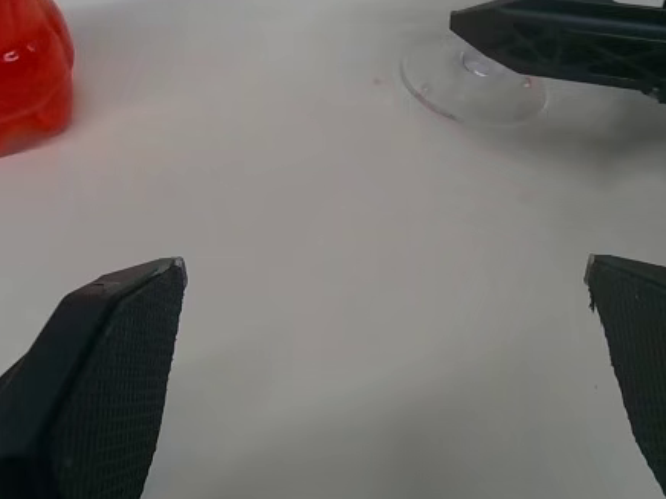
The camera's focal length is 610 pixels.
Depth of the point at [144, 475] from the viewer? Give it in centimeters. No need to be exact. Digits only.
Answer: 8
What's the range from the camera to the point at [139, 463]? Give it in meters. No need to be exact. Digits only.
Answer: 0.08
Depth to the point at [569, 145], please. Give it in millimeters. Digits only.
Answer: 234
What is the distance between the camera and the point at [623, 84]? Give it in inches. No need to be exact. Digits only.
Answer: 8
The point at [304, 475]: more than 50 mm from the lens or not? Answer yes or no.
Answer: yes
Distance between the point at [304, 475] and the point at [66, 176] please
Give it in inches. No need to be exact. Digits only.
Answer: 5
